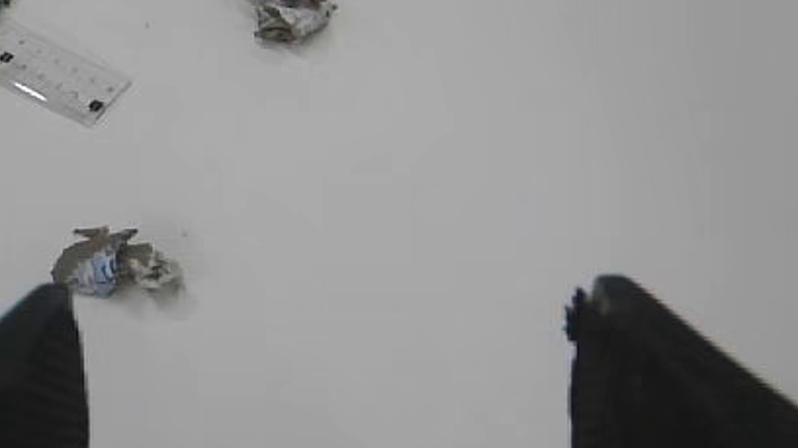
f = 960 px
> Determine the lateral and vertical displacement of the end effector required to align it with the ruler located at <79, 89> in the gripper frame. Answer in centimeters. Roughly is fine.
Left by 10 cm; down by 10 cm
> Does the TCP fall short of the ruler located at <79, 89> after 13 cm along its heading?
Yes
